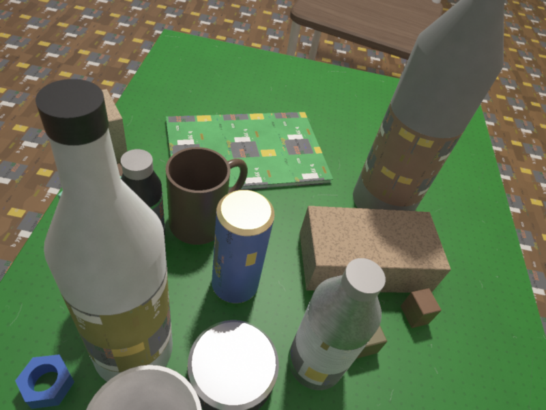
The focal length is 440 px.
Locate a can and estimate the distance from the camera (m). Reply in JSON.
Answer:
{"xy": [233, 366], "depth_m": 0.402}

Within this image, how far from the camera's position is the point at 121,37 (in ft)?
6.286

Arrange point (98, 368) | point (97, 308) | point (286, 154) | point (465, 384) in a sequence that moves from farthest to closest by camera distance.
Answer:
point (286, 154) → point (465, 384) → point (98, 368) → point (97, 308)

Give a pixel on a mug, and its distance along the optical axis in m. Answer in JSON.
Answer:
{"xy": [198, 205], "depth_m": 0.468}

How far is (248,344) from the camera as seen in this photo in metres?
0.417

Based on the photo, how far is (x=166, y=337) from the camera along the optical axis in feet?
1.272

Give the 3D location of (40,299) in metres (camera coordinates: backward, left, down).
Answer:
(-0.453, 0.241, 0.098)

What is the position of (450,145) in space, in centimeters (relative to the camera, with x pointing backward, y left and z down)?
(-48.8, -19.8, -6.6)

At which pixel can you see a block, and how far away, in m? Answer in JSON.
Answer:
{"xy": [420, 307], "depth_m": 0.470}

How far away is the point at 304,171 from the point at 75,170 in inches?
16.55

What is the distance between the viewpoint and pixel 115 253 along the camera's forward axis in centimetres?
26.4

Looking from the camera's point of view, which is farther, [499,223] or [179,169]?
[499,223]

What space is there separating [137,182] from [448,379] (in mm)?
381

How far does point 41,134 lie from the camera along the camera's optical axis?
1.471 metres

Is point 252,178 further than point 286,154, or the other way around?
point 286,154

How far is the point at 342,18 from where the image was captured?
1.327 metres

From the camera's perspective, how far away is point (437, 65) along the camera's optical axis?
0.418 metres

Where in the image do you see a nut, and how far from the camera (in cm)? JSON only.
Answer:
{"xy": [37, 372], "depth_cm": 39.7}

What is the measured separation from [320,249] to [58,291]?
0.926ft

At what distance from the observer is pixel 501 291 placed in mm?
543

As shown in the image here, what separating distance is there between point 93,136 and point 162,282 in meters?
0.140
